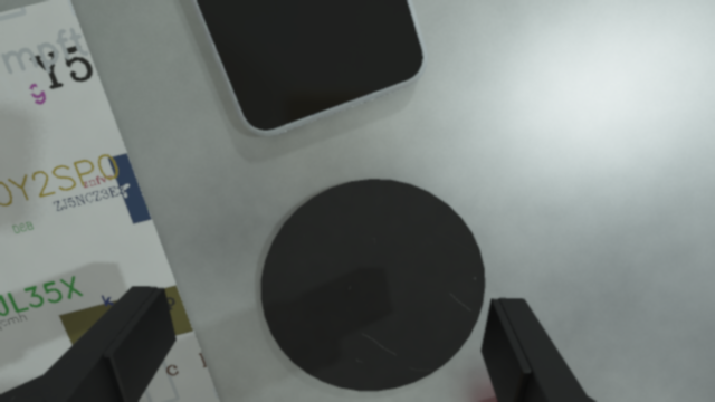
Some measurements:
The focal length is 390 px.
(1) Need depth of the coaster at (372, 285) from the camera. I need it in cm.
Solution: Roughly 15.8cm.
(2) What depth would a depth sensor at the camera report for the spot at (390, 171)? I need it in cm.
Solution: 15.4cm or so.
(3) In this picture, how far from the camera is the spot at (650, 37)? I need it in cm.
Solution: 15.0cm or so.
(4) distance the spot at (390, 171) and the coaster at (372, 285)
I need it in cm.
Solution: Straight line: 4.7cm.
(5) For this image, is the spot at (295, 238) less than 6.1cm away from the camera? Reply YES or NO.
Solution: NO.
